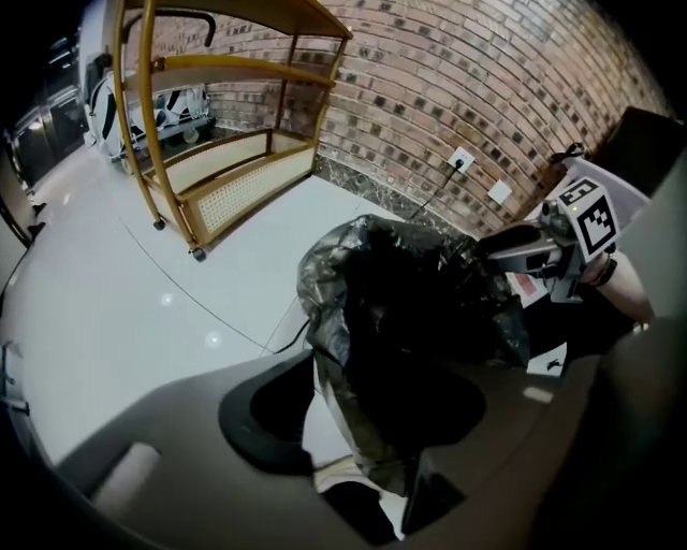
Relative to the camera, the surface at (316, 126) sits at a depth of 57.5 cm.
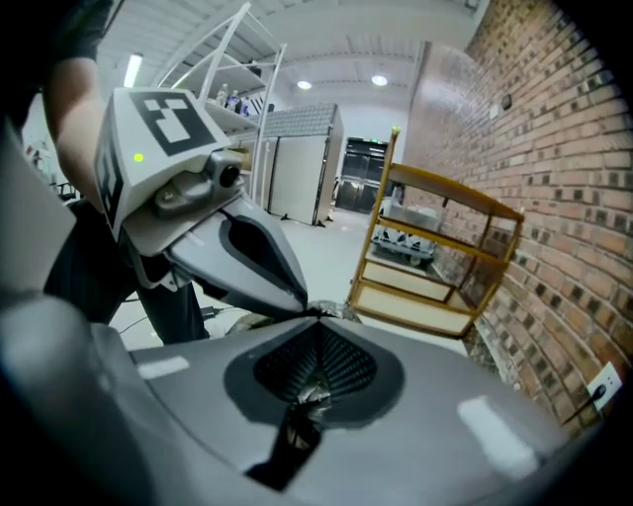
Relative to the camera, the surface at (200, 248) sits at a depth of 7.7 cm.
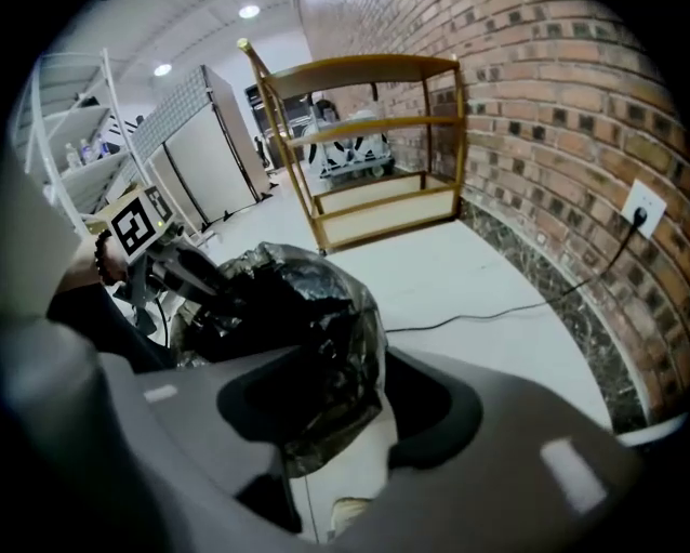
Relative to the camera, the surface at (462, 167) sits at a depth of 50.1 cm.
